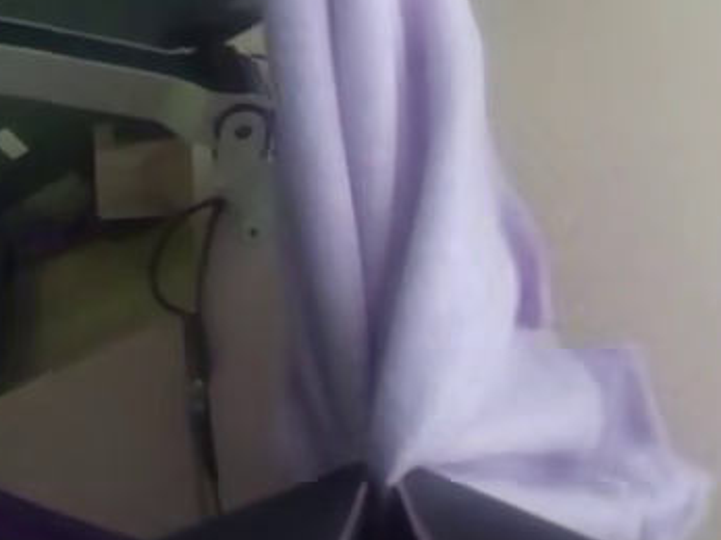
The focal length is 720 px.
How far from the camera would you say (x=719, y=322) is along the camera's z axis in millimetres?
414

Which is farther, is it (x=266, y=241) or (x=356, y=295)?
(x=266, y=241)

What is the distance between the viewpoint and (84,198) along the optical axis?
7.511ft

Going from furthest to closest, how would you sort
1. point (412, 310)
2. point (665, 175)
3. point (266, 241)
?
point (266, 241) → point (665, 175) → point (412, 310)

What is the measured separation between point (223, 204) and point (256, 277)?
0.299 ft

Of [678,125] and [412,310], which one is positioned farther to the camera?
[678,125]

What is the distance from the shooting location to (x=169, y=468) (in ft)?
1.714

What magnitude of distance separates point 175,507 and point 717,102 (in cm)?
51.8

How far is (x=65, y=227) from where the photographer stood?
2271mm

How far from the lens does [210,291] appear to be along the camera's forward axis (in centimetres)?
59.6

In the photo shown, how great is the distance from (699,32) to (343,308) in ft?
1.829

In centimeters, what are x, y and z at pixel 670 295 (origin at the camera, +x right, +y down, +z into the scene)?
(20.2, 1.6, 43.8)

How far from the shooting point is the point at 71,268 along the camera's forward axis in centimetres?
214.5

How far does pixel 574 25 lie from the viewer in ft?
1.960

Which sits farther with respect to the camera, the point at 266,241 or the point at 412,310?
the point at 266,241

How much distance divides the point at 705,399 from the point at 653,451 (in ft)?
0.174

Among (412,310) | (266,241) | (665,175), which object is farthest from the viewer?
(266,241)

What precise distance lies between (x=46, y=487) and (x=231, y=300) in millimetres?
236

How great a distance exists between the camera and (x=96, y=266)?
2087mm

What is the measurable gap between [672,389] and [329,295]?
0.357 metres

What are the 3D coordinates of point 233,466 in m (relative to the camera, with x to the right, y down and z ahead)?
(-0.093, 0.142, 0.501)

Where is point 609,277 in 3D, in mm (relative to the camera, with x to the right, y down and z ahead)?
(168, 4, 462)

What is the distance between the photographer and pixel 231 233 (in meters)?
0.623
